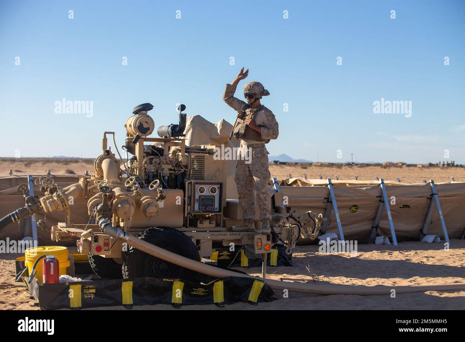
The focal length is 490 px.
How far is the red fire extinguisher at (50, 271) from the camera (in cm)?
616.8
